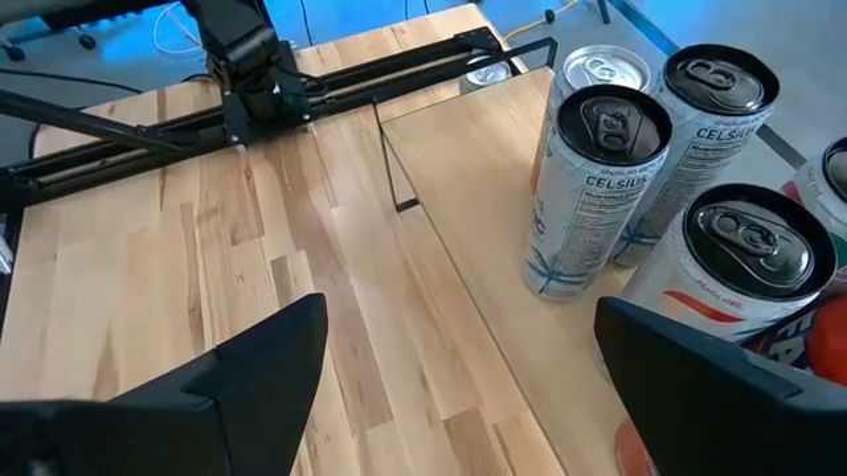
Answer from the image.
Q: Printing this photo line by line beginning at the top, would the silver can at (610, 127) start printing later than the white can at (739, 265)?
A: no
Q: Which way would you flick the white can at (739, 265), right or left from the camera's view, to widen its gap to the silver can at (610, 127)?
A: right
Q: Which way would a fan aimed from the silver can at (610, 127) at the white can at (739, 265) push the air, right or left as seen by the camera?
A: right
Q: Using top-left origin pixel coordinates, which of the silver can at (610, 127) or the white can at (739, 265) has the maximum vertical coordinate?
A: the white can
